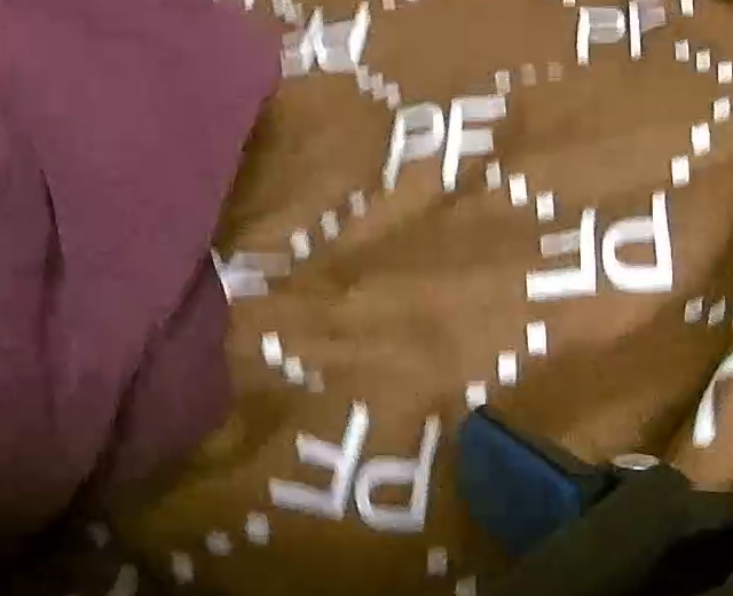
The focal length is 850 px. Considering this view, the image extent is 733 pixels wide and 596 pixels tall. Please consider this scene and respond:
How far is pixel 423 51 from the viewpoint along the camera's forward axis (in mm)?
271

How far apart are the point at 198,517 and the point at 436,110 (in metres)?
0.138

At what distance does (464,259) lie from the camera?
8.28 inches

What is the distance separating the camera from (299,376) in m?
0.202

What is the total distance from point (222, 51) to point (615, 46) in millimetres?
122

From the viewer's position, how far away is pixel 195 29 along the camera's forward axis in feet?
0.820

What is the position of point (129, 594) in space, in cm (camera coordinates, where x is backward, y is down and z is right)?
(-17.2, 6.5, -4.8)

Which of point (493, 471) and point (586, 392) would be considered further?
point (586, 392)

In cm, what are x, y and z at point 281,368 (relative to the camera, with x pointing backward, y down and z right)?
(-20.5, 1.7, -2.0)

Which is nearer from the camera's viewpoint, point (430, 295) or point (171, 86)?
point (430, 295)

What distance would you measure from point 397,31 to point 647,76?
0.089 metres

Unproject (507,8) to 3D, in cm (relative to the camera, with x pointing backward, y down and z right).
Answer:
(-27.6, -9.6, 5.0)

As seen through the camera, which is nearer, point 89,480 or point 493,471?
point 493,471

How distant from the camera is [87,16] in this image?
9.72 inches

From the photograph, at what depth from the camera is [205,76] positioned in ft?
0.785

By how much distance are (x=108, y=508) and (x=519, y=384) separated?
0.094 metres

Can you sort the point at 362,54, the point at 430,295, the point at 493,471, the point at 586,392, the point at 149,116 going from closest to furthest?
the point at 493,471
the point at 586,392
the point at 430,295
the point at 149,116
the point at 362,54

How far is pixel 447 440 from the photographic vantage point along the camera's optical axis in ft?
0.609

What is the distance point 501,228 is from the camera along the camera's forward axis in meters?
0.211

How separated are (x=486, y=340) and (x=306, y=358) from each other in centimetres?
4.3

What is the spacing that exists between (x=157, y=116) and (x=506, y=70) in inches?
4.21

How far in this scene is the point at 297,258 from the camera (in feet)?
0.753

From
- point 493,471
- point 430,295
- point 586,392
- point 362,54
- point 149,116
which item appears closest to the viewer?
point 493,471
